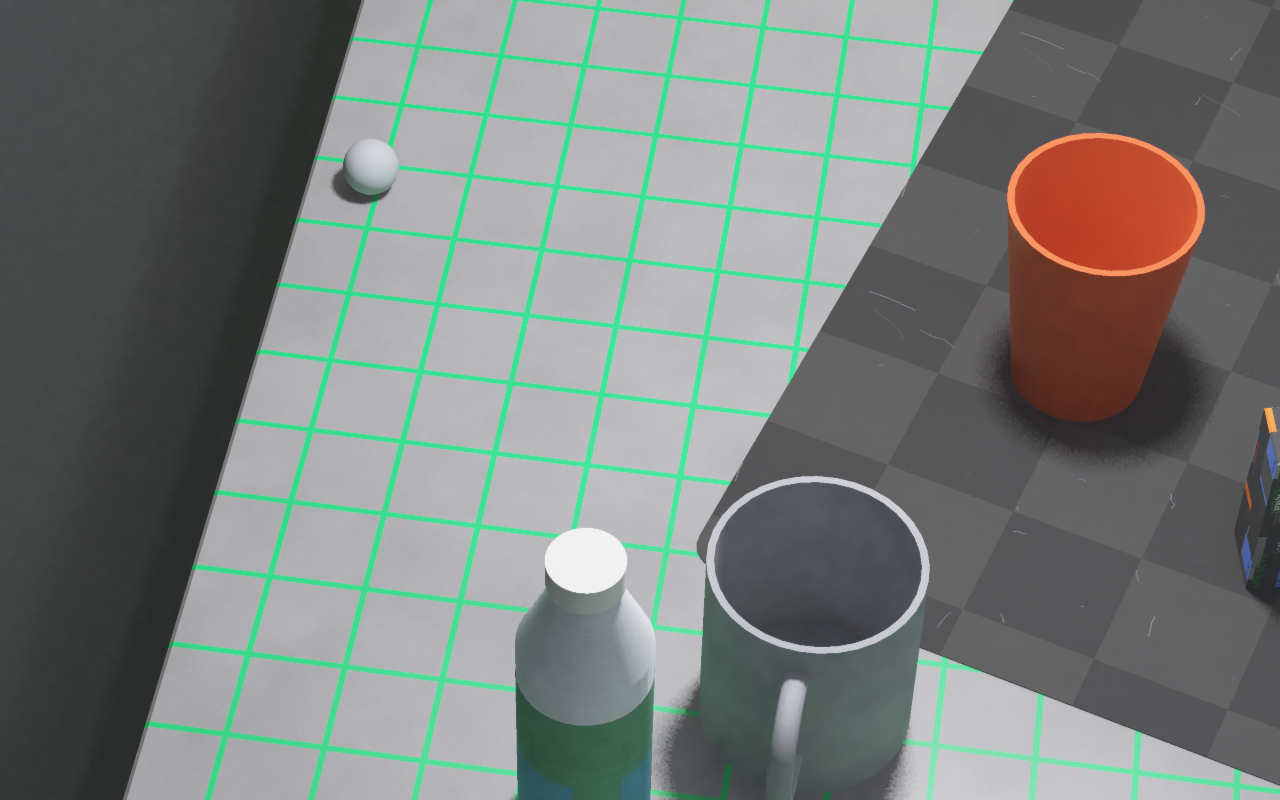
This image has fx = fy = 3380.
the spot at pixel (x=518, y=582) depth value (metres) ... 1.43
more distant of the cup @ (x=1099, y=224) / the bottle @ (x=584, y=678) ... cup
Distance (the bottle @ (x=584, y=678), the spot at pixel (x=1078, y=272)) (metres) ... 0.30
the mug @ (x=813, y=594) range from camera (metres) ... 1.40
